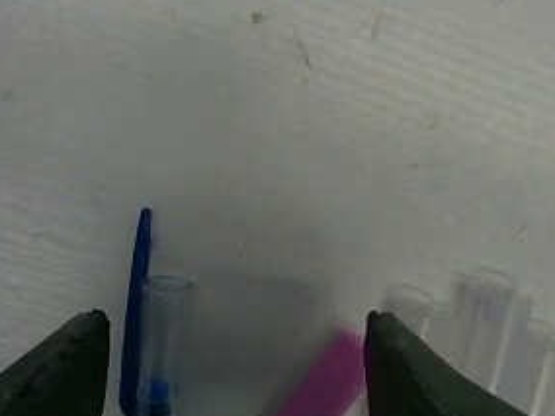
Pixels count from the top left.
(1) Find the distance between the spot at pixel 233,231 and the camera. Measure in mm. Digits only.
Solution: 169
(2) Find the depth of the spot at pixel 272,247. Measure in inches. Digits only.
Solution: 6.7
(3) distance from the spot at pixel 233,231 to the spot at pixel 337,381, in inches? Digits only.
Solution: 1.6
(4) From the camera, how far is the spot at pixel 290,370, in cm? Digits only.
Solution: 17.4
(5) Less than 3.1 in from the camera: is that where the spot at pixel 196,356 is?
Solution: No
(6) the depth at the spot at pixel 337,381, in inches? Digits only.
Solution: 6.8
